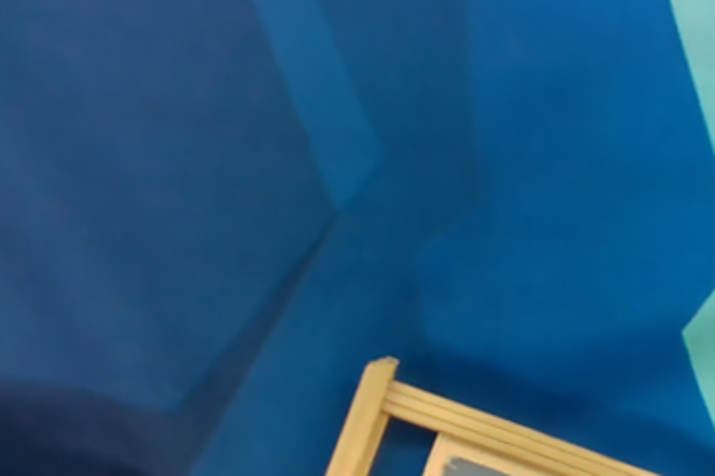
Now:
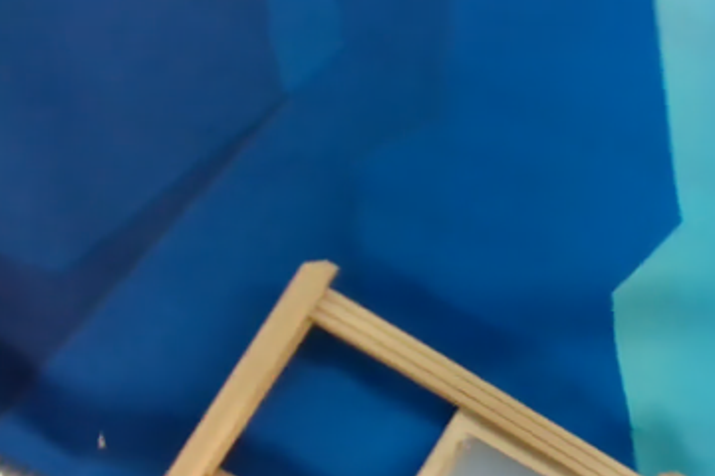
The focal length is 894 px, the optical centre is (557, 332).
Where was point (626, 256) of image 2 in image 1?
[689, 294]
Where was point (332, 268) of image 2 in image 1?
[394, 363]
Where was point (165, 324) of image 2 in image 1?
[270, 438]
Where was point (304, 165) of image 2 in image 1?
[361, 272]
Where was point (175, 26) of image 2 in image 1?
[226, 174]
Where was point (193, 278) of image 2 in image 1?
[286, 393]
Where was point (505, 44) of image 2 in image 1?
[526, 115]
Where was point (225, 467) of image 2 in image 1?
out of view
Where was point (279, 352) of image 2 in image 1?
[365, 451]
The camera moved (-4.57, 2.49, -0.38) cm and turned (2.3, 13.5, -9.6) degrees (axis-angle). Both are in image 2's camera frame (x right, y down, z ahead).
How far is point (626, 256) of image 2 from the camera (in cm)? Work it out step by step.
Same point in image 1: (689, 294)
Lens distortion: small
With the camera's turn undone = (689, 294) rotated by (-2.3, -13.5, 9.6) degrees = (480, 335)
Parallax in x = 480 - 626 = -146 px
Pixels from centre = 480 - 557 = -77 px
Depth = (focal length * move right - pixels from centre * move ahead) / parallax = (894 * (-4.57) - (-77) * (-0.38)) / (-146) = (-4085.58 - 29.26) / (-146) = -4114.84 / (-146) = 28.2 cm
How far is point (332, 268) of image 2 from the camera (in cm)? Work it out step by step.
Same point in image 1: (394, 363)
Lens distortion: small
With the camera's turn undone = (394, 363) rotated by (-2.3, -13.5, 9.6) degrees = (156, 354)
Parallax in x = 156 - 332 = -176 px
Pixels from centre = 156 - 557 = -401 px
Depth = (focal length * move right - pixels from centre * move ahead) / parallax = (894 * (-4.57) - (-401) * (-0.38)) / (-176) = (-4085.58 - 152.38) / (-176) = -4237.96 / (-176) = 24.1 cm
